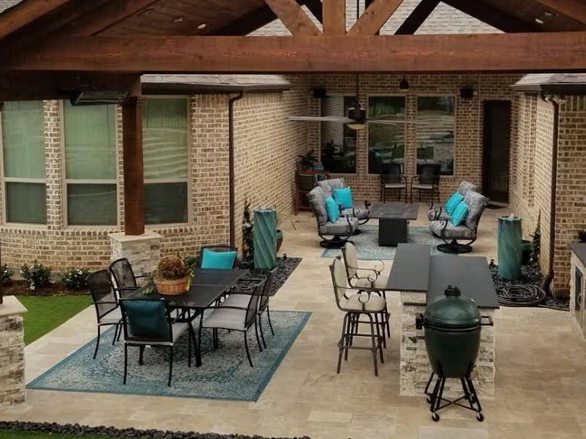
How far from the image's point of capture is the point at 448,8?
638 inches

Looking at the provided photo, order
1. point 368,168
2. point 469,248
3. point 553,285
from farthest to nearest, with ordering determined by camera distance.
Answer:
point 368,168
point 469,248
point 553,285

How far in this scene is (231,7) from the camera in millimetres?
8459

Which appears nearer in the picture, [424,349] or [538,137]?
[424,349]

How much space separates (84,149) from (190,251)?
2.28 meters

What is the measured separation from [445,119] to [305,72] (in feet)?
41.5

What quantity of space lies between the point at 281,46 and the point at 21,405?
404cm

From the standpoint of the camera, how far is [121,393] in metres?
7.30

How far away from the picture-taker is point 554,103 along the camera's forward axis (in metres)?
9.99

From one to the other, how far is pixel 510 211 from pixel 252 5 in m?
9.96

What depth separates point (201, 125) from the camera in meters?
11.8

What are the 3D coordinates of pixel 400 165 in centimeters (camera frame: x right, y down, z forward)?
(272, -137, 1852)

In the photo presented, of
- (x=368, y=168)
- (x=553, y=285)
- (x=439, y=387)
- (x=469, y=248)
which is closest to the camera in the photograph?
(x=439, y=387)

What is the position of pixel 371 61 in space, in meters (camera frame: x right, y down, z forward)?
(0.62, -1.25, 5.76)

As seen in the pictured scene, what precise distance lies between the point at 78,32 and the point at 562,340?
619 cm

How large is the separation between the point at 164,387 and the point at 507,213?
11.4 meters

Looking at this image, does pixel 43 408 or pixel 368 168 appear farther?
pixel 368 168

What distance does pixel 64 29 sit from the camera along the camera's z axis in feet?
21.2

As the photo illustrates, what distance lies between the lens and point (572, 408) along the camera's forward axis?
667cm

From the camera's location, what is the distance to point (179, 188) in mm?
11983

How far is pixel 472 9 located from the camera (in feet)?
29.3

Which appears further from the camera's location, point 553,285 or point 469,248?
point 469,248

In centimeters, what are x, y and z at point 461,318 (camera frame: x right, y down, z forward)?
(144, 84, 629)
